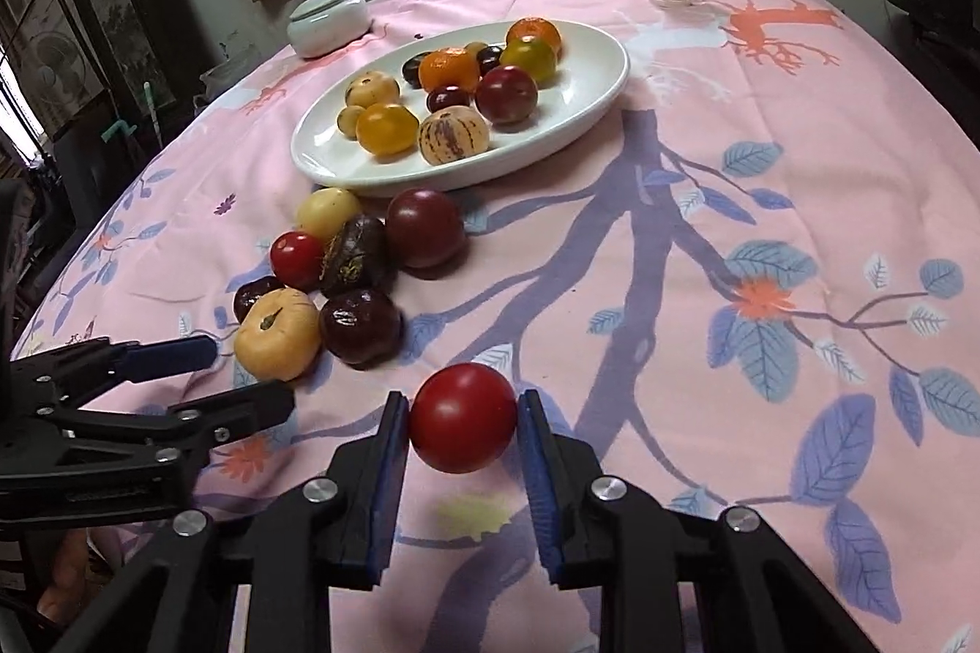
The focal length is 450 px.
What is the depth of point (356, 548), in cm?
6.7
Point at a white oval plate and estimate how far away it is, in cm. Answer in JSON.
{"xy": [596, 65], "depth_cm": 29.9}
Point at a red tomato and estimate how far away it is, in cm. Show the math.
Position in the image: (462, 422)
Edge pixels: (462, 364), (462, 473)
Size in the image = 473 - 364 = 109 px
Actual size ≈ 3.0 cm
Depth = focal length · actual size / size in the image = 450 · 3.0 / 109 = 12.4 cm
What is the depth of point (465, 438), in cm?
11.4
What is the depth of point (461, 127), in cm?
24.0
